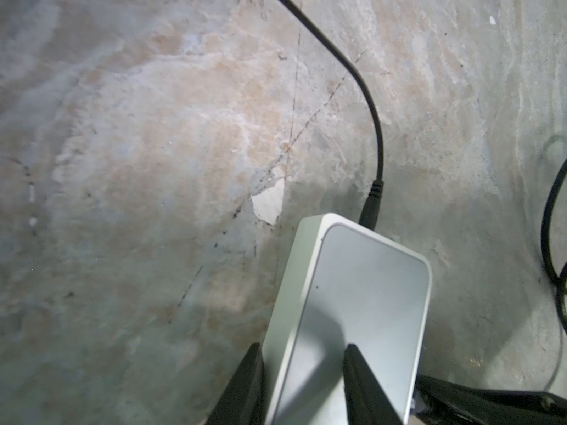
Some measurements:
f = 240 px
Exercise: find the lateral displacement from the fingertips to the black power lead at (557,282). Measure in millimetres. Format: JSON Count right as positive.
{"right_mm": 236}

Along the line the hand is pointing, how far ahead of the fingertips does the black power lead at (557,282) lie? Measure in millimetres. Format: JSON
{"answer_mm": 105}

